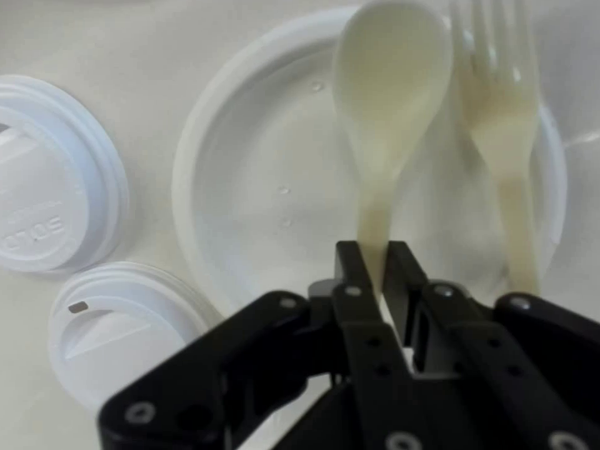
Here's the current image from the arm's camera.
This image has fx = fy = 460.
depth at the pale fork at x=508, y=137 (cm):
15.7
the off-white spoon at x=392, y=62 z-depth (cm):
14.4
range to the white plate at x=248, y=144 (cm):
18.4
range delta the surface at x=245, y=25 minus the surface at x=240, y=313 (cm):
5.5
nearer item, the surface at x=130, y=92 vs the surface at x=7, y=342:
surface at x=130, y=92
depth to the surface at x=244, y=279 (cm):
20.4
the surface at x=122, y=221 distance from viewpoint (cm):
20.2
